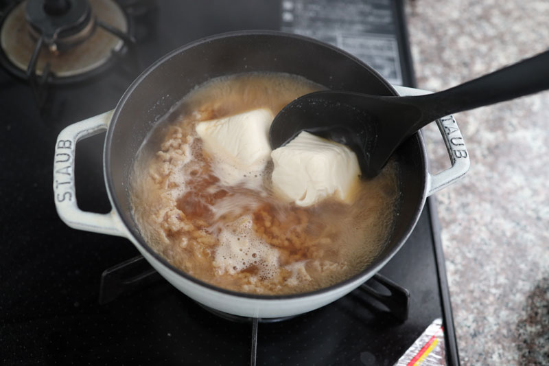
Seen from the camera, the white tofu block near (314, 170) lies at a depth of 0.46m.
Point (138, 14) appears at a camera distance of 0.57m.
Between the white tofu block near (314, 170) and point (236, 262), the distance is 0.07m.
